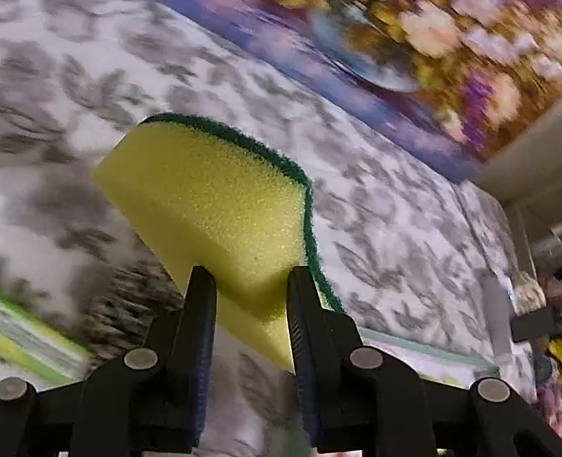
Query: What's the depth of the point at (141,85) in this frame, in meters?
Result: about 0.315 m
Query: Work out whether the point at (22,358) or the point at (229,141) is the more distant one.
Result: the point at (22,358)
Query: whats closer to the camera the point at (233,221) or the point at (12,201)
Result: the point at (233,221)
